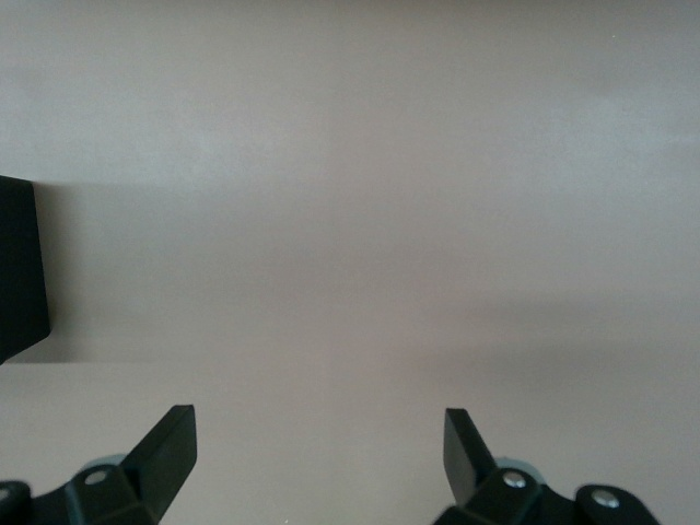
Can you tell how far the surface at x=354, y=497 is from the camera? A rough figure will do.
It's roughly 63 centimetres from the lens.
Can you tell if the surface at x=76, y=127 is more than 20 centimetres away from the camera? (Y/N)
Y.
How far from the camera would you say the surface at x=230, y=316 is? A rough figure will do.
Roughly 60 centimetres from the viewpoint.
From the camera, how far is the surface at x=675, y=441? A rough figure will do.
It's 61 centimetres away.
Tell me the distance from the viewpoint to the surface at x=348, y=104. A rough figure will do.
55 centimetres from the camera.
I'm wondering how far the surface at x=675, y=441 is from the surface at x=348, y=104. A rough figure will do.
They're about 67 centimetres apart.
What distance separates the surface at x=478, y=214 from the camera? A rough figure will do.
Maybe 57 centimetres.
